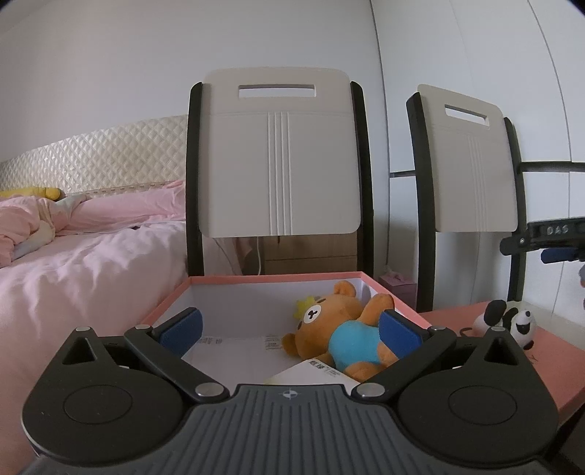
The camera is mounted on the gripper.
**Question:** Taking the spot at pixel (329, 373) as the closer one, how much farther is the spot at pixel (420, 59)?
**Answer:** 25.0 inches

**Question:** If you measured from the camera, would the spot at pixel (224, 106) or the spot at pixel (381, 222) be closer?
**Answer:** the spot at pixel (224, 106)

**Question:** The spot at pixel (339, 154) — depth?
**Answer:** 19.0 inches

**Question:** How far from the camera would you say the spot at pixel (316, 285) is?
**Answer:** 18.2 inches

